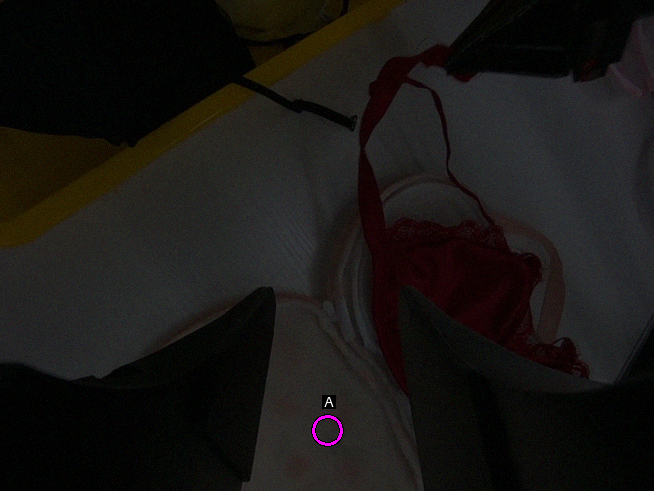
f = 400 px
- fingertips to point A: 20 centimetres
